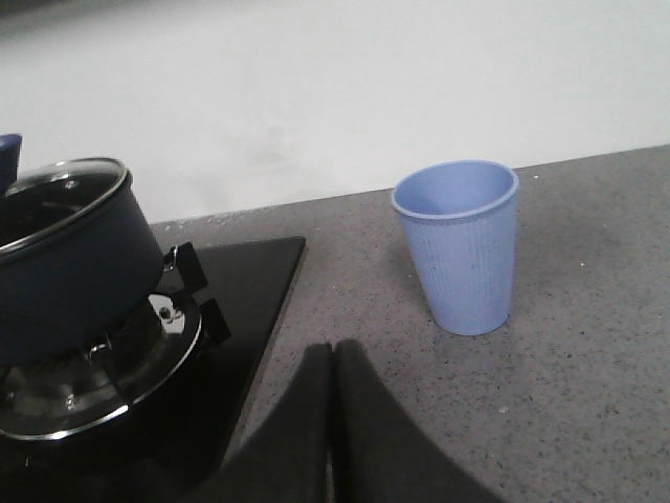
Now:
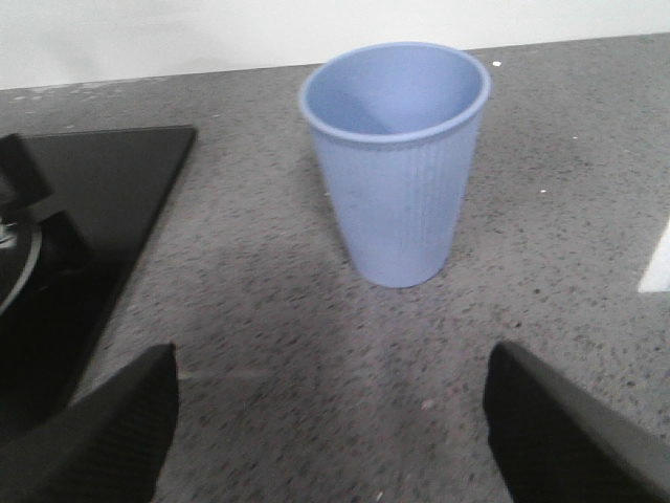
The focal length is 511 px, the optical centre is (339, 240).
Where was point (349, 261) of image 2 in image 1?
[432, 319]
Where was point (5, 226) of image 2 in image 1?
[175, 309]
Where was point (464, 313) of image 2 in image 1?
[526, 350]
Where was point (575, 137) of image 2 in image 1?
[605, 225]
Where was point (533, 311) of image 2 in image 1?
[580, 346]
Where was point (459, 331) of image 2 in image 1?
[523, 362]
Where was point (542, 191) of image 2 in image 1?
[581, 264]
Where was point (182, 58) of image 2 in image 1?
[290, 190]
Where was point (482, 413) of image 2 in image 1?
[544, 413]
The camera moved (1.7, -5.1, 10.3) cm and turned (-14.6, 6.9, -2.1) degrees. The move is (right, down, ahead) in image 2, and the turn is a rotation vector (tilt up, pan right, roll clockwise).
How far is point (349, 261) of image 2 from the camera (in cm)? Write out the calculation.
Same point in image 1: (432, 319)
Lens distortion: small
With the camera's turn undone = (432, 319) rotated by (14.6, -6.9, 2.1) degrees = (368, 190)
Shift in y = 190 - 261 = -71 px
Pixels from centre = 190 - 240 = -50 px
Depth = (focal length * move down - pixels from centre * move ahead) / shift = (511 * (-5.1) - (-50) * 10.3) / (-71) = (-2606.1 - (-515)) / (-71) = -2091.1 / (-71) = 29.5 cm
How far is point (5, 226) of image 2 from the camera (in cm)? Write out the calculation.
Same point in image 1: (175, 309)
Lens distortion: small
With the camera's turn undone = (175, 309) rotated by (14.6, -6.9, 2.1) degrees = (104, 171)
Shift in x = 104 - 5 = 99 px
Pixels from centre = 104 - 339 = -235 px
Depth = (focal length * move right - pixels from centre * move ahead) / shift = (511 * 1.7 - (-235) * 10.3) / 99 = (868.7 - (-2420.5)) / 99 = 3289.2 / 99 = 33.2 cm
